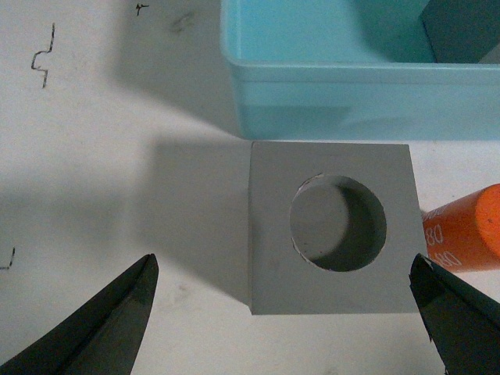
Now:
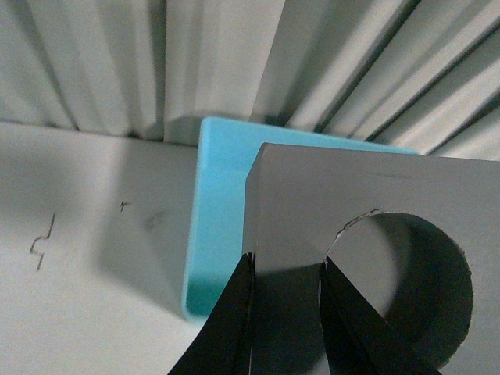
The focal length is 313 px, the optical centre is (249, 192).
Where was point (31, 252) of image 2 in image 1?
[33, 69]
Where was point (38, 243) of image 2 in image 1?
[39, 58]
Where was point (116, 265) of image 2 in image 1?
[139, 76]
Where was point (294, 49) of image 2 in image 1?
out of view
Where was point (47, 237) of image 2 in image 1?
[49, 51]
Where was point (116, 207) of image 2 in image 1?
[130, 11]
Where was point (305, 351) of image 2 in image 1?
moved
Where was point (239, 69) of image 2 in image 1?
out of view
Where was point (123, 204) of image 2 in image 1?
[138, 7]
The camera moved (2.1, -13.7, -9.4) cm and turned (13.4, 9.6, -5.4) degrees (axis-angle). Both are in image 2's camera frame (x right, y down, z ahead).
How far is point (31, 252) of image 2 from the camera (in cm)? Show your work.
Same point in image 1: (33, 69)
Lens distortion: small
With the camera's turn undone = (33, 69) rotated by (-13.4, -9.6, 5.4) degrees = (-24, 114)
Shift in y = 114 - 252 = -138 px
Pixels from centre = 114 - 192 = -78 px
Depth = (focal length × move down - pixels from centre × move ahead) / shift = (313 × (-13.7) - (-78) × (-9.4)) / (-138) = (-4288.1 - 733.2) / (-138) = -5021.3 / (-138) = 36.4 cm
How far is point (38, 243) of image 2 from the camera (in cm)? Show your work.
Same point in image 1: (39, 58)
Lens distortion: small
With the camera's turn undone = (39, 58) rotated by (-13.4, -9.6, 5.4) degrees = (-14, 105)
Shift in y = 105 - 243 = -138 px
Pixels from centre = 105 - 192 = -87 px
Depth = (focal length × move down - pixels from centre × move ahead) / shift = (313 × (-13.7) - (-87) × (-9.4)) / (-138) = (-4288.1 - 817.8) / (-138) = -5105.9 / (-138) = 37.0 cm
